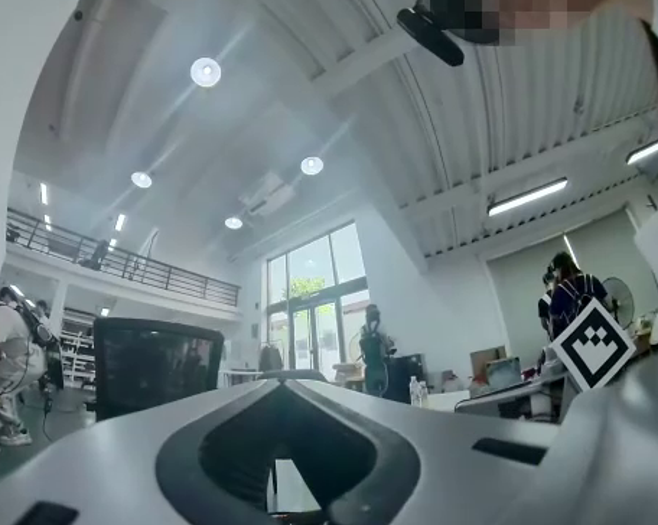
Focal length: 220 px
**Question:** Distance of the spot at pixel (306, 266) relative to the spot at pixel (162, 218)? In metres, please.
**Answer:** Straight line: 4.76 m.

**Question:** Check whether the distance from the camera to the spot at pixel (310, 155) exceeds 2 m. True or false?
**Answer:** true

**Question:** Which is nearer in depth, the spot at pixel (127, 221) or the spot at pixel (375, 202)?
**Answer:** The spot at pixel (375, 202) is nearer.

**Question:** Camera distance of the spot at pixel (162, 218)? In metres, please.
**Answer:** I'd estimate 5.42 m.

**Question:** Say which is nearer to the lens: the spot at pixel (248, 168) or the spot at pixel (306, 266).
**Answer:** The spot at pixel (248, 168) is closest.

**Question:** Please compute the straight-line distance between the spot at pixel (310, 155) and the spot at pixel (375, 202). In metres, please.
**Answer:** ~3.18 m

